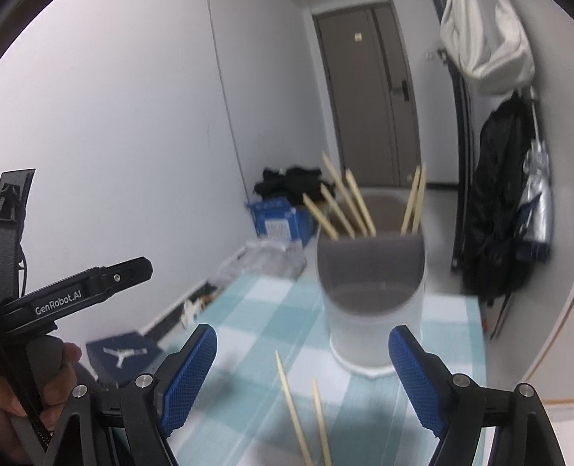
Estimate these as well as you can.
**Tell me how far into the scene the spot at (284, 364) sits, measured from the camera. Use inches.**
Roughly 11.4 inches.

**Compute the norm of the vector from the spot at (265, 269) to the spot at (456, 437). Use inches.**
Roughly 42.9 inches.

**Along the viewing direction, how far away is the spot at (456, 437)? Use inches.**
Its depth is about 1.4 inches.

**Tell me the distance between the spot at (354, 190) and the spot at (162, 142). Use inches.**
41.1 inches or so.

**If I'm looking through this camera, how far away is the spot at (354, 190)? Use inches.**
10.3 inches from the camera.

